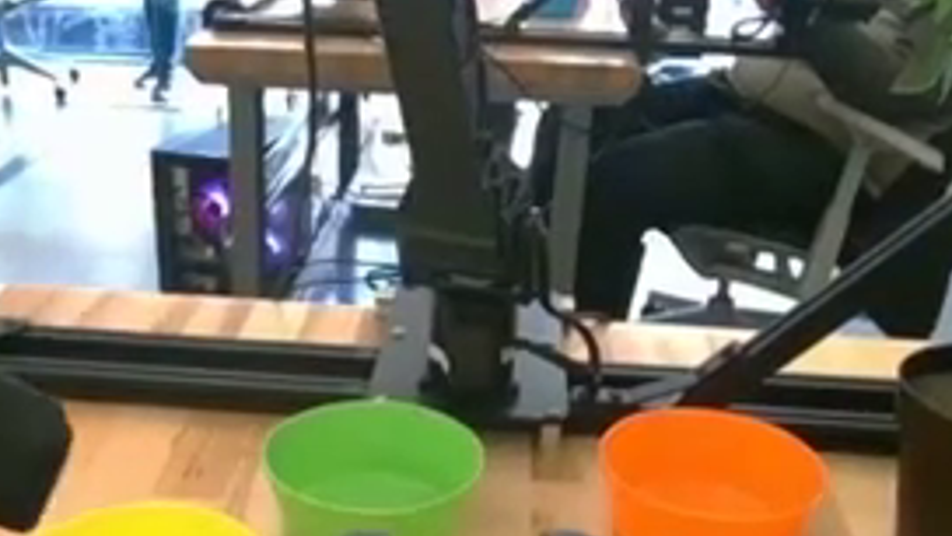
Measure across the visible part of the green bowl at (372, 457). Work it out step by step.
True span ≈ 11.4 cm
Edge pixels: (271, 483), (477, 483)
Apparent span = 477 - 271 = 206 px
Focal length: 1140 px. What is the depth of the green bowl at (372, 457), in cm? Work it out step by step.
Distance = focal length * true span / apparent span = 1140 * 11.4 / 206 = 63.1 cm
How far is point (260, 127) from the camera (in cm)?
223.1
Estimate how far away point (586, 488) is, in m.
0.678
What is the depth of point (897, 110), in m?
2.187
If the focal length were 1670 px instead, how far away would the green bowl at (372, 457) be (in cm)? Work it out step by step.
Distance = focal length * true span / apparent span = 1670 * 11.4 / 206 = 92.4 cm
